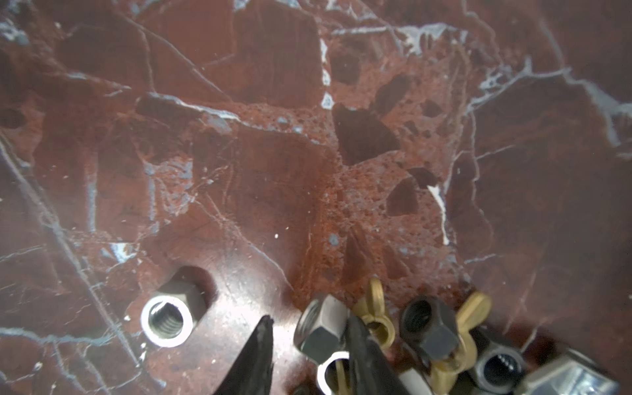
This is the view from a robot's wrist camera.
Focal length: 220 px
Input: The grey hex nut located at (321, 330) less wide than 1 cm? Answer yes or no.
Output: no
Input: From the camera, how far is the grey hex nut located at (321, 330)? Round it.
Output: It's 9 cm away.
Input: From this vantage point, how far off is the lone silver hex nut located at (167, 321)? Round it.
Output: 11 cm.
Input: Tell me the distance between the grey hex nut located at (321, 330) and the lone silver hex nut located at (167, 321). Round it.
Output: Roughly 8 cm.
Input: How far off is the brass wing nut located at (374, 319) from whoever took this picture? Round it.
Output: I'd say 10 cm.
